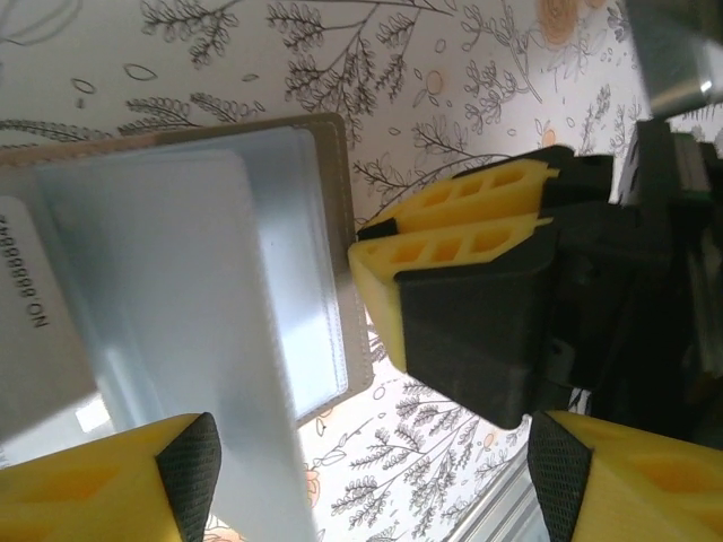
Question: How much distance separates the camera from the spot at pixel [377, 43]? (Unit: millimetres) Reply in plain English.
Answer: The distance from the camera to the spot at pixel [377, 43] is 150 millimetres.

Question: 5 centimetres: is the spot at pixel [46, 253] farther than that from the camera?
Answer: Yes.

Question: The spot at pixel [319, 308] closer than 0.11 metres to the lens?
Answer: No.

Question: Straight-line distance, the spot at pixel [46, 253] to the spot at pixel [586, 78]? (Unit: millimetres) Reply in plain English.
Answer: The distance from the spot at pixel [46, 253] to the spot at pixel [586, 78] is 266 millimetres.

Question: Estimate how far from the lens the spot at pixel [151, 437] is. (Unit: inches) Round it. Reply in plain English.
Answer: The camera sees the spot at pixel [151, 437] at a depth of 3 inches.

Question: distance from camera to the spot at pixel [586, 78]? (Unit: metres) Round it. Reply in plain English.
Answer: The estimated depth of the spot at pixel [586, 78] from the camera is 0.24 metres.

